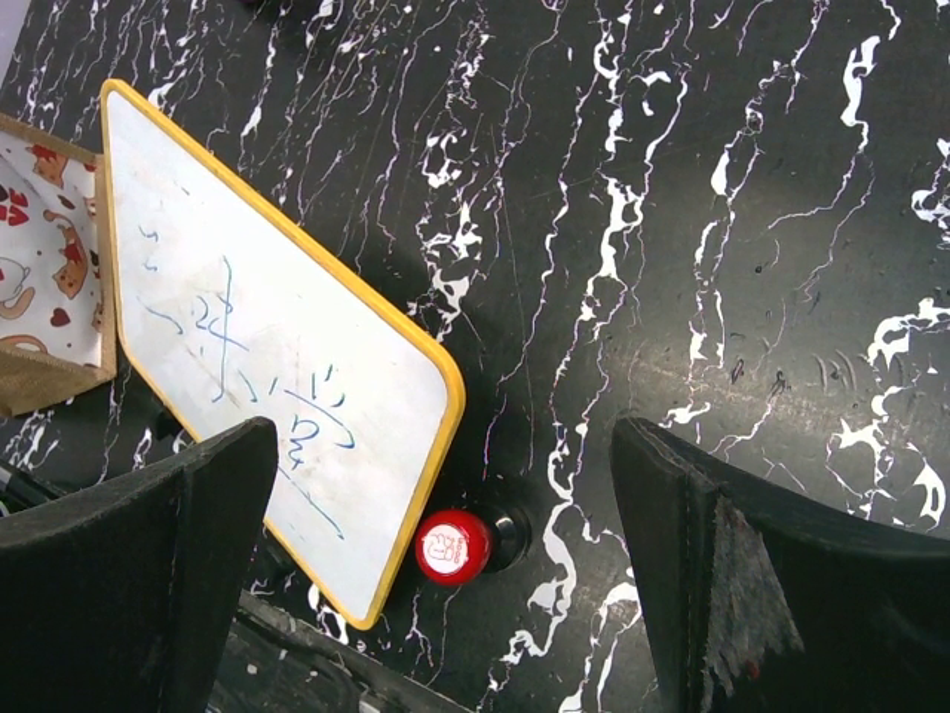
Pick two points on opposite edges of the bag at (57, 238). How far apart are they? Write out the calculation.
Actual span ~ 21.6 cm
Opposite edges: (57, 140), (57, 401)
Apparent span = 401 - 140 = 261 px
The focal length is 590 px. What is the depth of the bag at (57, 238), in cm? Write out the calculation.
Depth = focal length * actual span / apparent span = 590 * 21.6 / 261 = 48.8 cm
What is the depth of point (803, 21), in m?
0.331
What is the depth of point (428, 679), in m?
0.350
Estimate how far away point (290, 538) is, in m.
0.362
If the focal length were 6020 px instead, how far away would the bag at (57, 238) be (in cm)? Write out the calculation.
Depth = focal length * actual span / apparent span = 6020 * 21.6 / 261 = 498.2 cm
